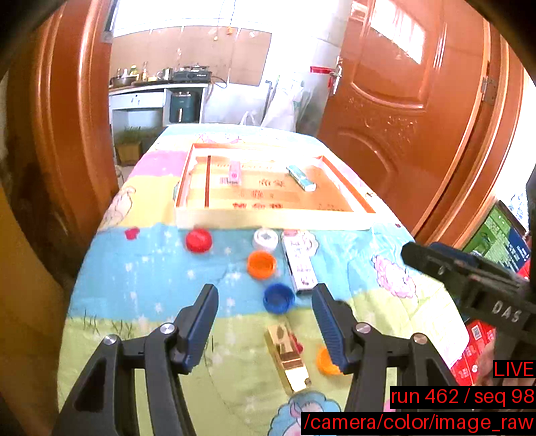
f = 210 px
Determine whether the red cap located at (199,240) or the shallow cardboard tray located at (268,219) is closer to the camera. the red cap
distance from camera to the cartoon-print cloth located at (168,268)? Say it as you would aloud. eight inches
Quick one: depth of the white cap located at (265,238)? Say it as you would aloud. ten inches
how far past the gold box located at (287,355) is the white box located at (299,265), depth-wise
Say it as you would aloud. three inches
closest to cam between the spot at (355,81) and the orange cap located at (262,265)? the orange cap located at (262,265)
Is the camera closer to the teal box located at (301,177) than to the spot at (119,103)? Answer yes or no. yes
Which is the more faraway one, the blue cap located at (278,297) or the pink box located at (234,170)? the pink box
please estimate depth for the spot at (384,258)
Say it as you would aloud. eleven inches
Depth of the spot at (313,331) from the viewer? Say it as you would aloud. seven inches
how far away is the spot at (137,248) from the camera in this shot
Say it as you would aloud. eight inches
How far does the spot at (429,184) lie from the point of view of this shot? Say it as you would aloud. nineteen inches
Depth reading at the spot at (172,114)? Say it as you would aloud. fifty-six inches
